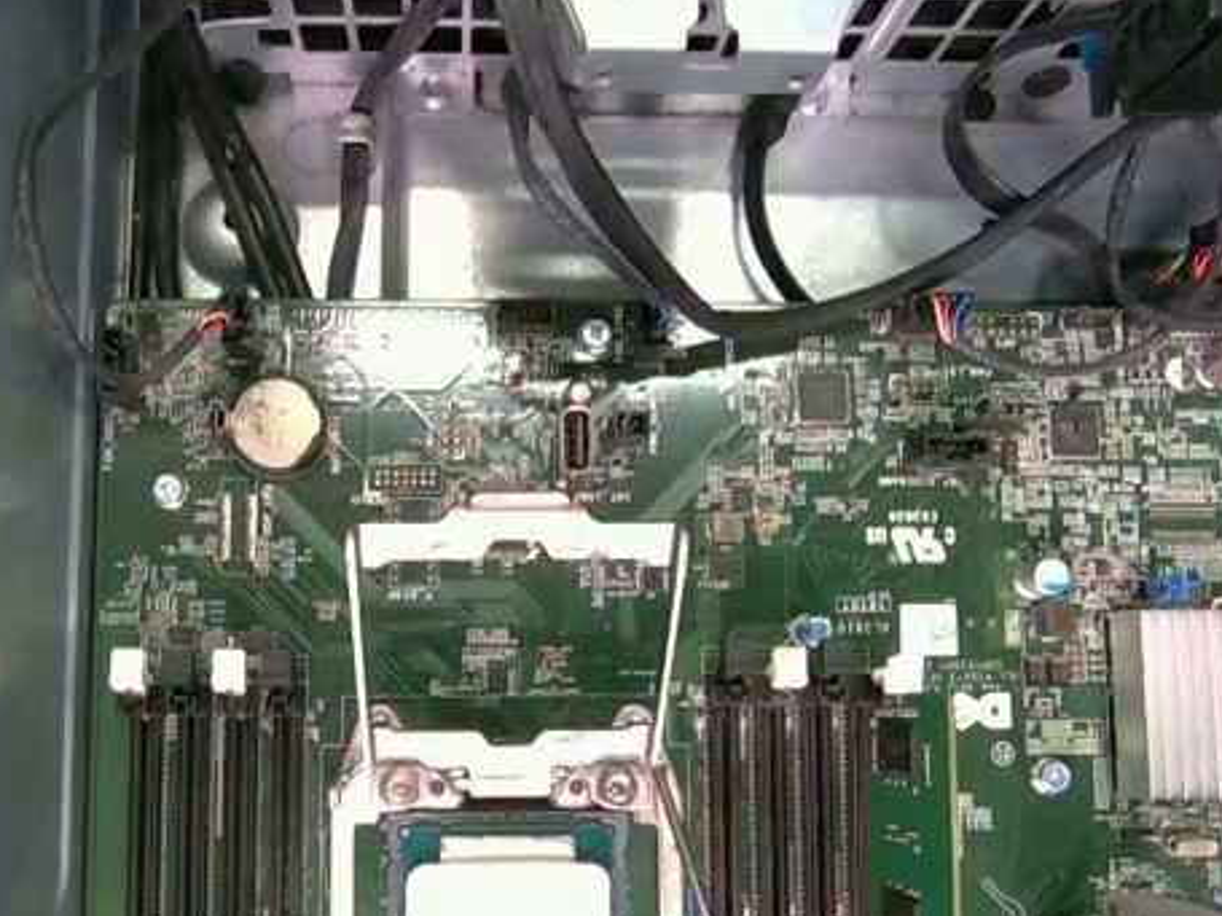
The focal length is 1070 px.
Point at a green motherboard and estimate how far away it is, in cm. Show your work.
Position in the image: (444, 568)
Endpoints: (93, 743), (1116, 746)
Apparent size = √((1116 − 93)² + (746 − 743)²) = 1023 px
True size ≈ 22.6 cm
Depth = focal length × true size / apparent size = 1070 × 22.6 / 1023 = 23.6 cm
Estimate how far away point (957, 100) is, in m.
0.237
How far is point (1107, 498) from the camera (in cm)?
24.0
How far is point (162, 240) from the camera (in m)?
0.256
